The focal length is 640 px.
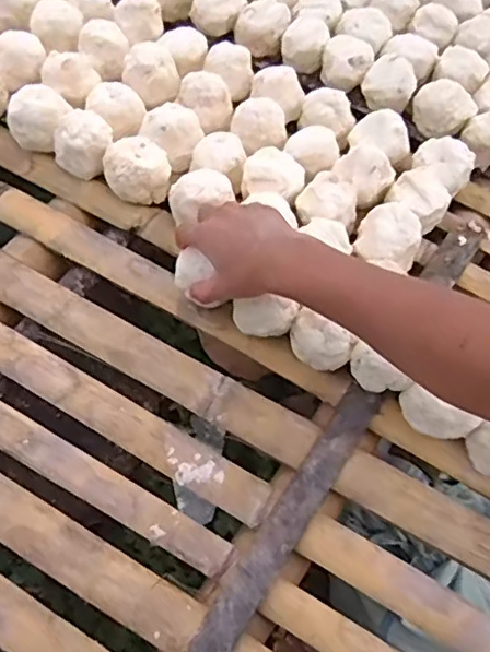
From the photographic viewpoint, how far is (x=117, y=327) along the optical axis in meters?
0.671

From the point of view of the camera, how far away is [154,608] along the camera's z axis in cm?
54.2

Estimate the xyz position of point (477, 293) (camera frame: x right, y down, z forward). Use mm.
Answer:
(263, -37, 725)

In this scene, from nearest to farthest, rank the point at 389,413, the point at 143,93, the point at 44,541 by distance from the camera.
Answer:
1. the point at 44,541
2. the point at 389,413
3. the point at 143,93

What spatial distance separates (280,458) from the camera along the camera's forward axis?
62.1 centimetres

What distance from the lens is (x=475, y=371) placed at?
0.435 m

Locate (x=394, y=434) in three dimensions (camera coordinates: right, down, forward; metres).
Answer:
(0.149, 0.108, 0.635)

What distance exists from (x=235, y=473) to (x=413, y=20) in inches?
25.91

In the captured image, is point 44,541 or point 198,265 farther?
point 198,265

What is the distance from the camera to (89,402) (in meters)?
0.632

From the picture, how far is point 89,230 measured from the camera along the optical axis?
0.734 metres

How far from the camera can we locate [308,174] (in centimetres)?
75.6

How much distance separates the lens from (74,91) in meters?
0.797

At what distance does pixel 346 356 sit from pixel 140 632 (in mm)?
314

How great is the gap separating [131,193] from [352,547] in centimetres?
45.0

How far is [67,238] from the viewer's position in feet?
2.379

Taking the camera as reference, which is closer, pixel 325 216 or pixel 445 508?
pixel 445 508

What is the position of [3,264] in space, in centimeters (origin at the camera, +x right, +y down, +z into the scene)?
(-26.3, -6.7, 69.7)

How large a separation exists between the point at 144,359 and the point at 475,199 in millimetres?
452

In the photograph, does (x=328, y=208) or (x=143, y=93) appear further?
(x=143, y=93)

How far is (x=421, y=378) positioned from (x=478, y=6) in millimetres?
662

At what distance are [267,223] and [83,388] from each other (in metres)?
0.247

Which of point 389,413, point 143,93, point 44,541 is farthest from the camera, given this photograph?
point 143,93
